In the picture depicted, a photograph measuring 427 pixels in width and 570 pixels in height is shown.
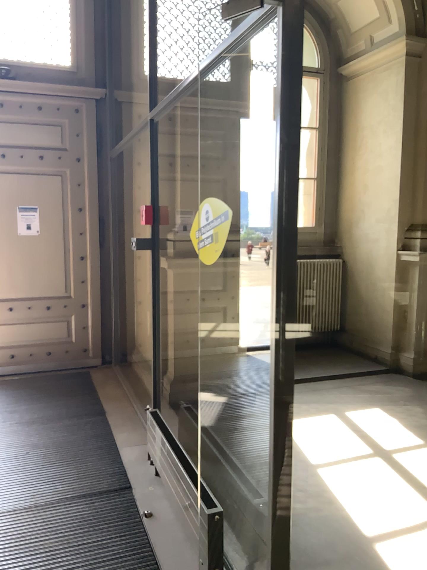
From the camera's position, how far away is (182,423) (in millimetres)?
3748

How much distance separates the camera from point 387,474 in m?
3.07

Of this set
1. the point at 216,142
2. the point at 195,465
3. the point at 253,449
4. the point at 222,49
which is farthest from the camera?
the point at 216,142

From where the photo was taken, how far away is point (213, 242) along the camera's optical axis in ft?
7.27

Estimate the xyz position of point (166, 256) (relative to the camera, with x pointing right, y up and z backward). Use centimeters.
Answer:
(-40, 20, -420)

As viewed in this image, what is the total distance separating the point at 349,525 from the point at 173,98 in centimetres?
251

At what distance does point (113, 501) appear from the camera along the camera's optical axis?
8.98 ft

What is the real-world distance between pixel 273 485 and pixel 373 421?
2485 millimetres

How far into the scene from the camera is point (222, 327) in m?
4.35

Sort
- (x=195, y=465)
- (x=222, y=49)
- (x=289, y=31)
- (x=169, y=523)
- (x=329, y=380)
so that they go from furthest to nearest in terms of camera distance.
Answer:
(x=329, y=380)
(x=169, y=523)
(x=195, y=465)
(x=222, y=49)
(x=289, y=31)

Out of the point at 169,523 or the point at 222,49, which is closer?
the point at 222,49

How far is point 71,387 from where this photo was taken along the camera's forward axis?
457 cm

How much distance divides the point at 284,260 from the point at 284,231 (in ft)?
0.32

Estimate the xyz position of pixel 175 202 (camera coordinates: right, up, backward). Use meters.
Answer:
(-0.33, 0.68, -4.24)

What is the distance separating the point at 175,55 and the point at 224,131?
0.76 metres

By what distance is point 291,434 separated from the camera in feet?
11.8

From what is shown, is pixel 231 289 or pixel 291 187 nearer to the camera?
pixel 291 187

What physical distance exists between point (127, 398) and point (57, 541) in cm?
199

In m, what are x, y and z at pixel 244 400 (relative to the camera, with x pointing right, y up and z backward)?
(0.29, -1.09, -4.27)

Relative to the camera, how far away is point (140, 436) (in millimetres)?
3523

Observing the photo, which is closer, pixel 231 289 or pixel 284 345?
pixel 284 345

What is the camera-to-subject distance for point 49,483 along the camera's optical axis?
293 centimetres

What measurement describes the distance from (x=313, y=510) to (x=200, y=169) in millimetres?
2832
